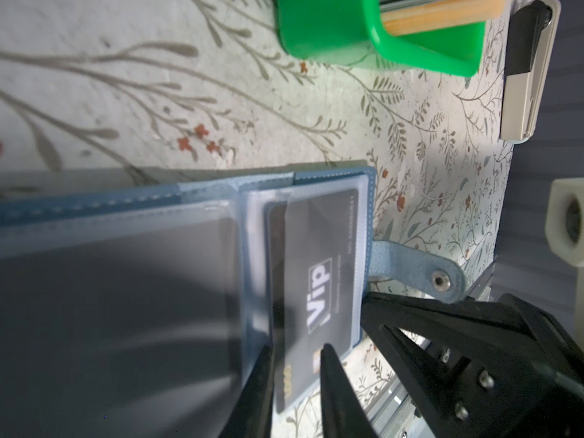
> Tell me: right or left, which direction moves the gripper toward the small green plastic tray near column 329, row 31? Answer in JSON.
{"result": "right"}
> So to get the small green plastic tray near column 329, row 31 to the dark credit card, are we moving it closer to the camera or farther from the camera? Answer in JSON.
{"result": "farther"}
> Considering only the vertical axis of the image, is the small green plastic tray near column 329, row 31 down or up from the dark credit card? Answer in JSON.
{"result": "up"}
